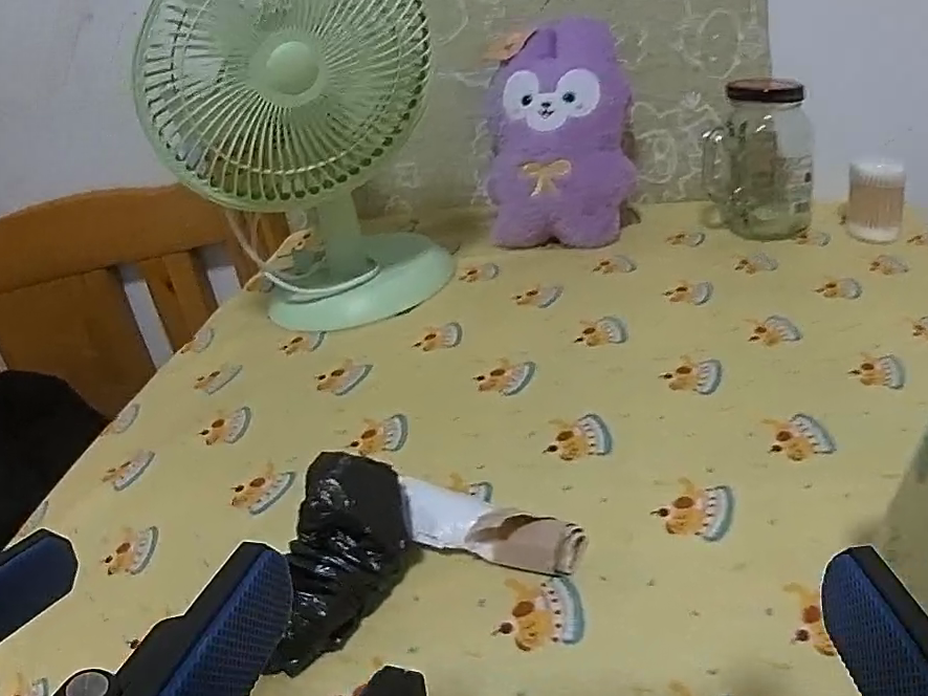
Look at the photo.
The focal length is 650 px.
Operator: If someone said the purple plush toy at (557, 138) is to the right of the green desk fan at (295, 106) in this photo, would they be wrong?
Robot: no
Operator: Which side of the purple plush toy at (557, 138), left or right, should a spoon go if it must sit between the purple plush toy at (557, 138) and the green desk fan at (295, 106) in the picture?
Robot: left
